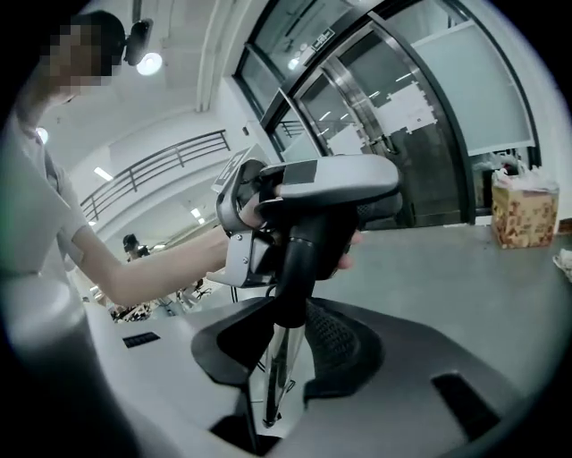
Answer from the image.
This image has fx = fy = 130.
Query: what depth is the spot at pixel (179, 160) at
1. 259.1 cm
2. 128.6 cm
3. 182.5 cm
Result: 1
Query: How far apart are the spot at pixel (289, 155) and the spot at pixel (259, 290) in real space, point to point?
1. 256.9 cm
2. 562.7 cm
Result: 1
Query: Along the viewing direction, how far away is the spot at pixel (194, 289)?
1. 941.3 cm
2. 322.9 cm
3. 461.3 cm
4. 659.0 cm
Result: 2
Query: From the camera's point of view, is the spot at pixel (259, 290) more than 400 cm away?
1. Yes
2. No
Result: 2
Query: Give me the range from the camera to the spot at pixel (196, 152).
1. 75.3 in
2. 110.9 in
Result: 2
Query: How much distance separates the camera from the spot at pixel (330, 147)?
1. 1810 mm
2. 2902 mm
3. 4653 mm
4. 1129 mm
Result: 1
